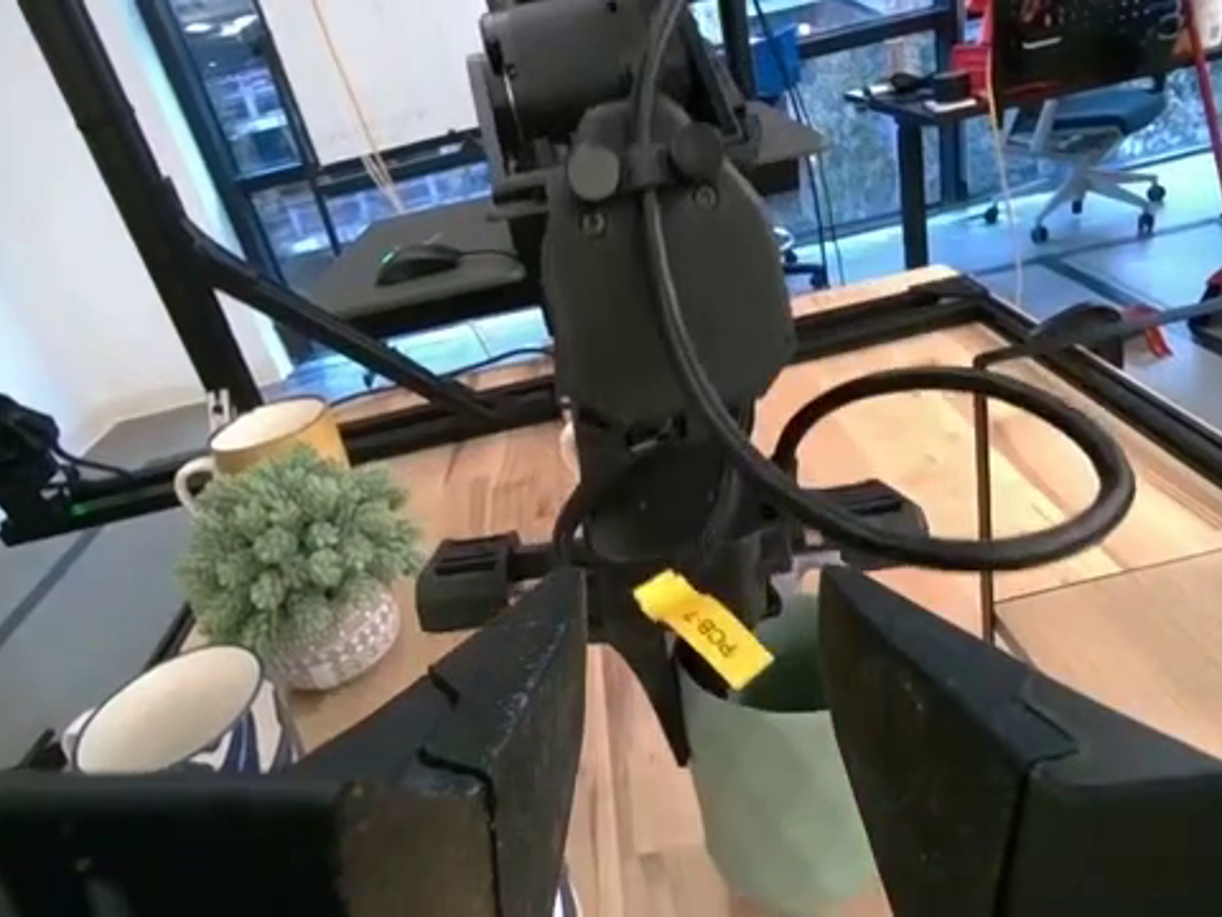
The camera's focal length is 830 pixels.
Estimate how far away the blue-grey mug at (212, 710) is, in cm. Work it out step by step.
True size: about 8.9 cm
Endpoints: (92, 710), (286, 710)
Size in pixels = 286 - 92 = 194 px
Depth = focal length * true size / size in pixels = 830 * 8.9 / 194 = 38.1 cm
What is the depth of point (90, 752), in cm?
36.3
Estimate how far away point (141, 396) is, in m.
3.48
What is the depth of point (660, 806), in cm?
40.7
